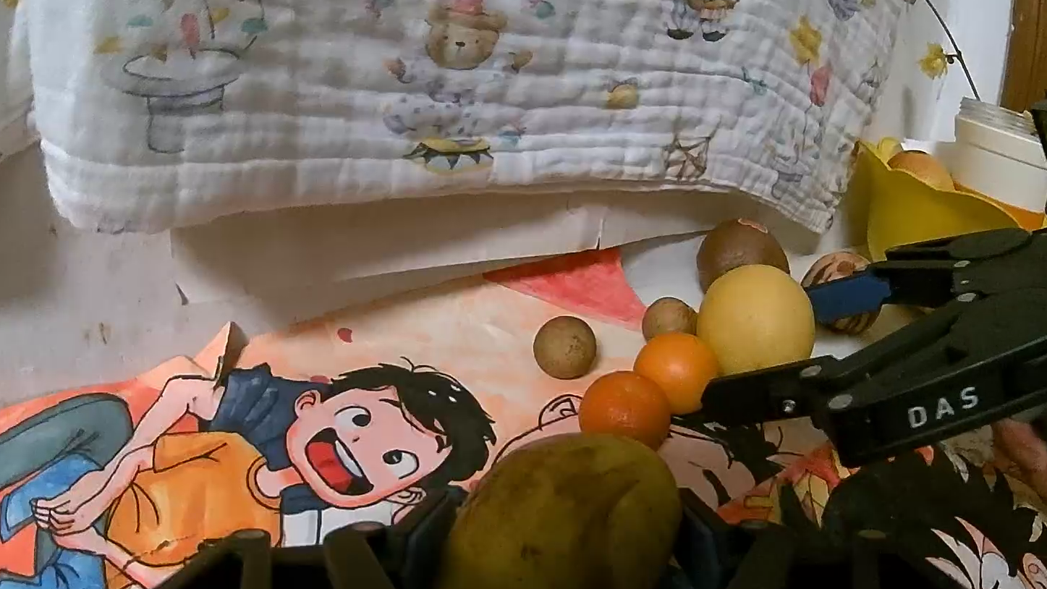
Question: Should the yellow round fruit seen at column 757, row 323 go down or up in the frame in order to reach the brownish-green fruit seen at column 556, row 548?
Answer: down

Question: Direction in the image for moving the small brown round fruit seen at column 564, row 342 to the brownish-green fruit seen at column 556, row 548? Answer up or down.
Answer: down

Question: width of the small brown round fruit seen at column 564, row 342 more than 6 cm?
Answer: no

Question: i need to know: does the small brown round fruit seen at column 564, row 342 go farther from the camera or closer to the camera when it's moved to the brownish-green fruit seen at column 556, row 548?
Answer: closer

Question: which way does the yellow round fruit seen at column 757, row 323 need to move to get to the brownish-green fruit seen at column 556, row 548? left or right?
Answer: left

